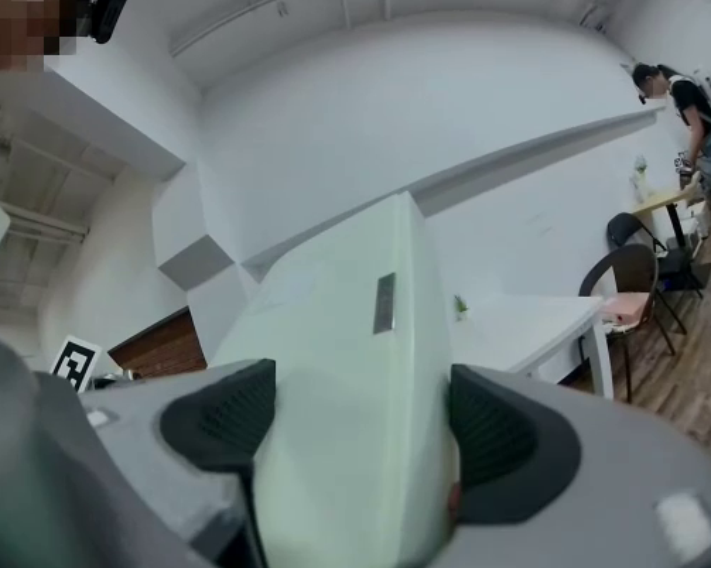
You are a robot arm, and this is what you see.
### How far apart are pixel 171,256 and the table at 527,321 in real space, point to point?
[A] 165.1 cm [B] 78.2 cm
A

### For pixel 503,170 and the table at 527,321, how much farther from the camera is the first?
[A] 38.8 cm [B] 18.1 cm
A

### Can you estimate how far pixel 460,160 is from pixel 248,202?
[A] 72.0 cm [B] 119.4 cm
B

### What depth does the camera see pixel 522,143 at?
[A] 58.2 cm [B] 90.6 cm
B

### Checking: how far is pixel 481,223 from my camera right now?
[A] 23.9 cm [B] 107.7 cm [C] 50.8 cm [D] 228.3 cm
B

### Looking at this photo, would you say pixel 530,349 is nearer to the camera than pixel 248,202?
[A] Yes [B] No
A

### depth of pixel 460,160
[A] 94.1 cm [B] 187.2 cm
A

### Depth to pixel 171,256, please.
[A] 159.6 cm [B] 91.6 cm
B

